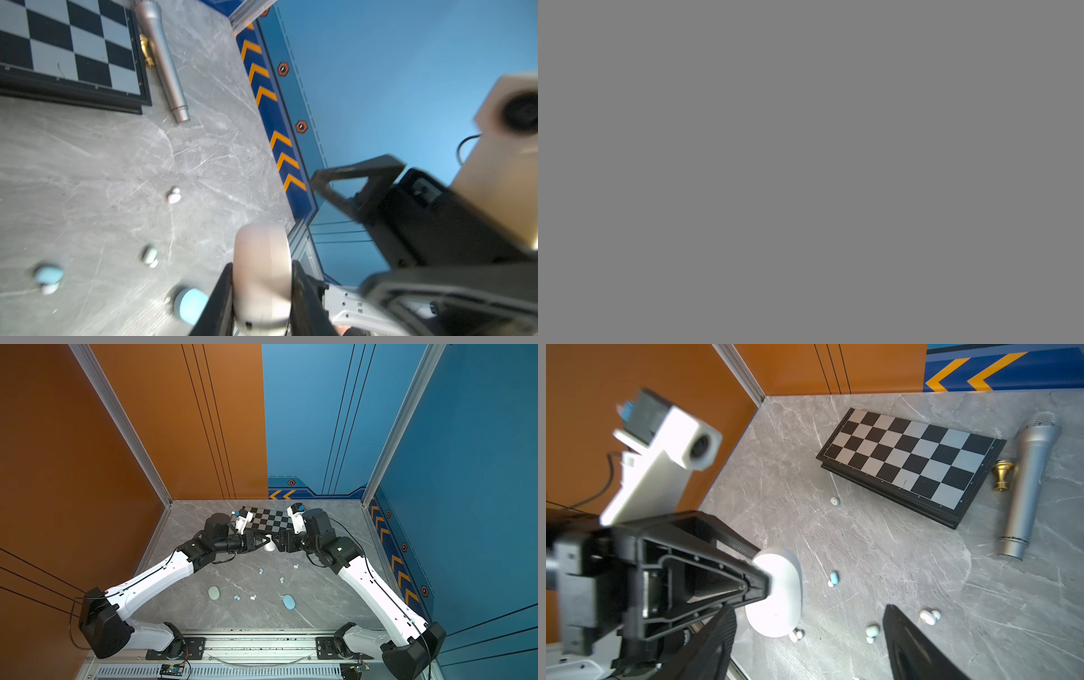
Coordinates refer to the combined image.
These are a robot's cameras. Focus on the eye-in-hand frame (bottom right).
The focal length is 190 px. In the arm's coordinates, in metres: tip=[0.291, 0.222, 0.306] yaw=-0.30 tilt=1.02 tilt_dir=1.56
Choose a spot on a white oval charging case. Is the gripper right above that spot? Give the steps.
White oval charging case: at (777, 591)
Going straight down, the gripper lands at: (879, 613)
Offset right in the image ≈ -0.031 m
Offset up in the image ≈ 0.013 m
Image right, in the arm's axes = (cos(yaw), sin(yaw)) = (cos(-0.30), sin(-0.30)) = (0.955, -0.296)
Image up, in the arm's axes = (-sin(yaw), cos(yaw)) = (0.296, 0.955)
Move = offset right × image right + offset up × image up = -0.031 × (0.955, -0.296) + 0.013 × (0.296, 0.955) = (-0.026, 0.022) m
Target = tip + move = (0.291, 0.222) + (-0.026, 0.022) = (0.265, 0.244) m
Distance to move = √((-0.026)² + 0.022²) = 0.034 m
Lined up (within 0.02 m)? 0.034 ≥ 0.02, so no
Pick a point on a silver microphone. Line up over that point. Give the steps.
Silver microphone: at (1027, 480)
Going straight down, the gripper lands at: (879, 613)
Offset right in the image ≈ 0.248 m
Offset up in the image ≈ 0.164 m
Image right, in the arm's axes = (cos(yaw), sin(yaw)) = (cos(-0.30), sin(-0.30)) = (0.955, -0.296)
Image up, in the arm's axes = (-sin(yaw), cos(yaw)) = (0.296, 0.955)
Move = offset right × image right + offset up × image up = 0.248 × (0.955, -0.296) + 0.164 × (0.296, 0.955) = (0.285, 0.083) m
Target = tip + move = (0.291, 0.222) + (0.285, 0.083) = (0.576, 0.305) m
Distance to move = √(0.285² + 0.083²) = 0.297 m
Lined up before moving (within 0.02 m)? 0.297 ≥ 0.02, so no
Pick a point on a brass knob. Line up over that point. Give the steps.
Brass knob: at (1002, 474)
Going straight down, the gripper lands at: (879, 613)
Offset right in the image ≈ 0.232 m
Offset up in the image ≈ 0.189 m
Image right, in the arm's axes = (cos(yaw), sin(yaw)) = (cos(-0.30), sin(-0.30)) = (0.955, -0.296)
Image up, in the arm's axes = (-sin(yaw), cos(yaw)) = (0.296, 0.955)
Move = offset right × image right + offset up × image up = 0.232 × (0.955, -0.296) + 0.189 × (0.296, 0.955) = (0.278, 0.112) m
Target = tip + move = (0.291, 0.222) + (0.278, 0.112) = (0.569, 0.334) m
Distance to move = √(0.278² + 0.112²) = 0.300 m
Lined up before moving (within 0.02 m)? 0.300 ≥ 0.02, so no
